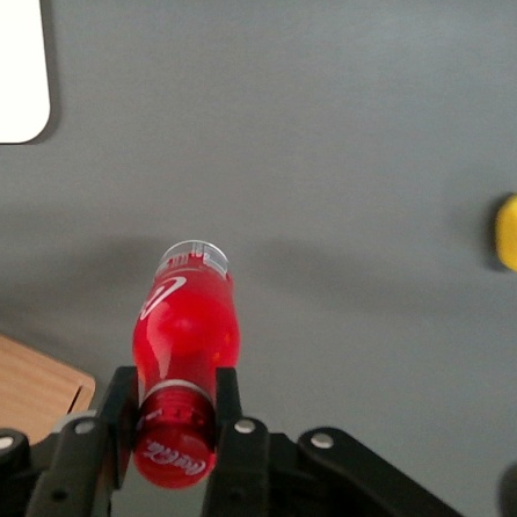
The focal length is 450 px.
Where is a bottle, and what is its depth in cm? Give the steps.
Location: (182, 343)
Edges: (135, 365), (235, 365)
Span in the image = 235 − 135 = 100 px
Real span ≈ 4.4 cm
Depth = focal length × real span / span in the image = 450 × 4.4 / 100 = 19.8 cm
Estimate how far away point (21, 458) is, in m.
0.104
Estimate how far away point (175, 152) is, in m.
0.429
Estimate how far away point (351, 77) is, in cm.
40.7
